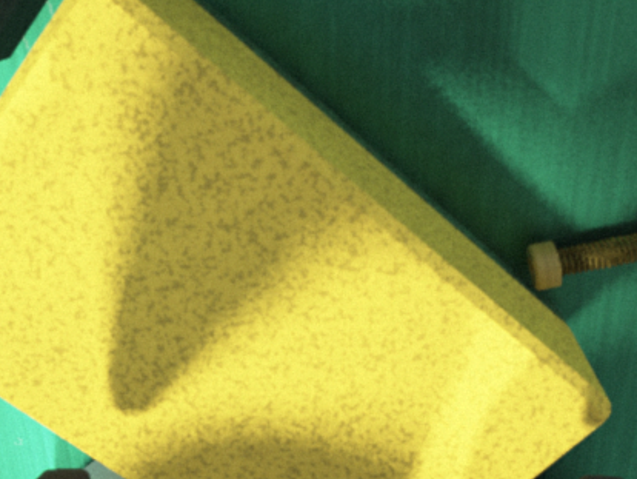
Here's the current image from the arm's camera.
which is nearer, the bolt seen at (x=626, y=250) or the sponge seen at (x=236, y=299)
The sponge
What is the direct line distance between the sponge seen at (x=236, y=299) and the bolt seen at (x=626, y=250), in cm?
7.8cm
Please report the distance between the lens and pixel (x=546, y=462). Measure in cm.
12.9cm
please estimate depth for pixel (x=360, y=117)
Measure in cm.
14.5cm
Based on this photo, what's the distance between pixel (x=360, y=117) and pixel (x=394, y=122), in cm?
0.7cm
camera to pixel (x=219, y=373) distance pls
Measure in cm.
12.6cm
